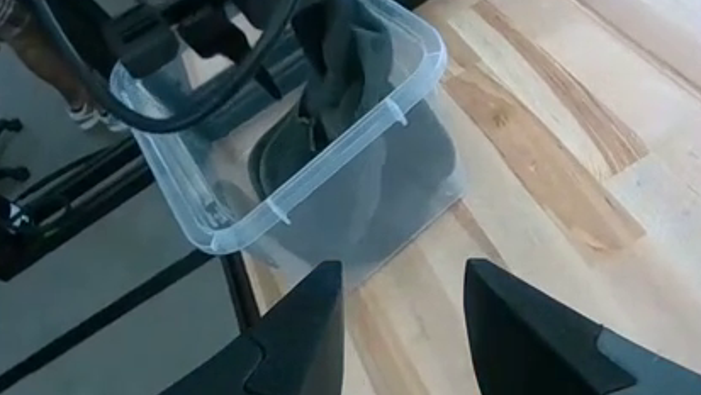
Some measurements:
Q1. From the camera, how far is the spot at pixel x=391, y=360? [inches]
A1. Around 15.2 in

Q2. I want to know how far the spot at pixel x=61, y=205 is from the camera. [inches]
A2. Around 24.9 in

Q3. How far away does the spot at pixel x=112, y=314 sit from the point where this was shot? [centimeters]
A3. Around 176.9 cm

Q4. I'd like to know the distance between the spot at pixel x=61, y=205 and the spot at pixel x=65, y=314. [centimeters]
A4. Around 142.1 cm

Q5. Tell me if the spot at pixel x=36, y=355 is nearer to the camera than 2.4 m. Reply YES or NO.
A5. YES

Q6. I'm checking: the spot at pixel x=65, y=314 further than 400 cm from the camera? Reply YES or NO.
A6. NO

